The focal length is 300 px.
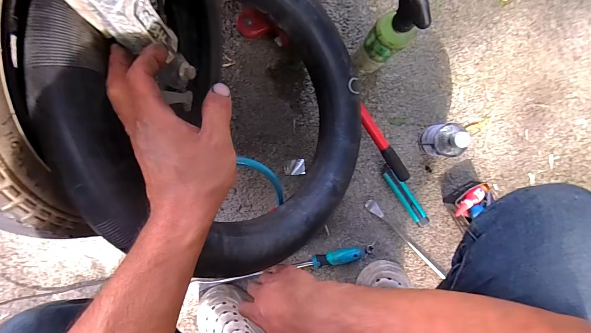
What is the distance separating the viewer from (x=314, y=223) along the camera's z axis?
17.34 inches

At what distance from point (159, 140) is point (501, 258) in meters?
0.378

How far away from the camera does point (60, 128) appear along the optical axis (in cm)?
25.7

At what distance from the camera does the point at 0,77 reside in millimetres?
222

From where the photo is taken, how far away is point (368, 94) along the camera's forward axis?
2.104 feet

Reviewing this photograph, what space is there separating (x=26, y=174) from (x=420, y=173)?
639mm

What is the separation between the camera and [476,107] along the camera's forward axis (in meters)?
0.652

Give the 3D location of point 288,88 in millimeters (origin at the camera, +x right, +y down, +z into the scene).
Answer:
(-15, -163, 635)

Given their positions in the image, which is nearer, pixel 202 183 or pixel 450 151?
pixel 202 183

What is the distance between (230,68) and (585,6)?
0.753 meters

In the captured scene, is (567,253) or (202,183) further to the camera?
(567,253)

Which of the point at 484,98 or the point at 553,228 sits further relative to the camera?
the point at 484,98

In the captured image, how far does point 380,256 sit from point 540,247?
0.371 m

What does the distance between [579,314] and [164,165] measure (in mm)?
411

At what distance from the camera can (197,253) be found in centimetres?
25.4

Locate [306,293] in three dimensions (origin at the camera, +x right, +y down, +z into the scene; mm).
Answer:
(13, 148, 355)

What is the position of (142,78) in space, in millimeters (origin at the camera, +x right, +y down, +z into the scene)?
(-121, -70, 241)

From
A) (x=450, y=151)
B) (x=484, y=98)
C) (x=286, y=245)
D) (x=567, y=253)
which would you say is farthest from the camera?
(x=484, y=98)

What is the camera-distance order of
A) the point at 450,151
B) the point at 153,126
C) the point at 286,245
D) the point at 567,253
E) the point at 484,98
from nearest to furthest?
the point at 153,126 < the point at 567,253 < the point at 286,245 < the point at 450,151 < the point at 484,98

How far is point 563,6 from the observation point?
637mm

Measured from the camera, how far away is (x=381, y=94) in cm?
64.3

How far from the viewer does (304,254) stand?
2.161 feet

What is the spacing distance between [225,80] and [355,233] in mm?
423
